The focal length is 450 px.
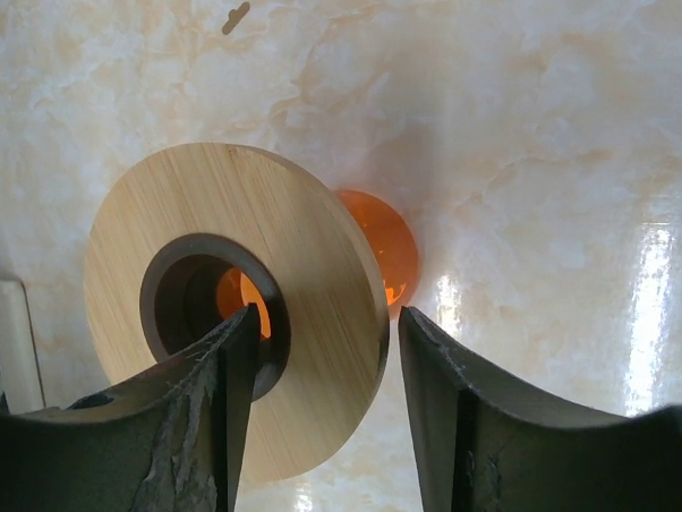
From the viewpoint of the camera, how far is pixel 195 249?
147 mm

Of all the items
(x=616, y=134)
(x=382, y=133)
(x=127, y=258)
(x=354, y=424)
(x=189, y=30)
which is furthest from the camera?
(x=189, y=30)

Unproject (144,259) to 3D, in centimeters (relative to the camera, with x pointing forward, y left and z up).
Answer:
(15.7, 7.0, -0.1)

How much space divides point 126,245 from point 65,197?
25.6 centimetres

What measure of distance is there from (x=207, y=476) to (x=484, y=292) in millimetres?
205

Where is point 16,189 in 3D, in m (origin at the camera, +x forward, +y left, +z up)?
(0.380, 0.281, 0.057)

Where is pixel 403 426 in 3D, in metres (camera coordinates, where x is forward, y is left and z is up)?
(0.290, -0.041, -0.112)

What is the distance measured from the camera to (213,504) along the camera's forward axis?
0.288 ft

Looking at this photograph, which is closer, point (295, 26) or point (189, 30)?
point (295, 26)

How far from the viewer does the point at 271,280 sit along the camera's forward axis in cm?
13.9

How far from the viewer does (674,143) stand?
0.695 ft

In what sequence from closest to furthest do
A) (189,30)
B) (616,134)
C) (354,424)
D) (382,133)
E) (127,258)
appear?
1. (354,424)
2. (127,258)
3. (616,134)
4. (382,133)
5. (189,30)

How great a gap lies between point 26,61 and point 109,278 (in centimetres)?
29.7

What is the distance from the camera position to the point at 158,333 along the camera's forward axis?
6.29 inches

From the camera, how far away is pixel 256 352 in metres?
0.132

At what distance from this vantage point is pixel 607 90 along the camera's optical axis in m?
0.218

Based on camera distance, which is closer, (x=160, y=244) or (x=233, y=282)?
(x=160, y=244)

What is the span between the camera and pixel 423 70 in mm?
247

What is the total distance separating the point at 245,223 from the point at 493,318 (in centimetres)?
17.4

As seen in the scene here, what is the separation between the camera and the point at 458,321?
0.265 m

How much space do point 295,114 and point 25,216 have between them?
0.894 feet

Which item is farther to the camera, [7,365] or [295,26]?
[7,365]

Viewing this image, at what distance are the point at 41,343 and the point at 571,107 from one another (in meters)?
0.460
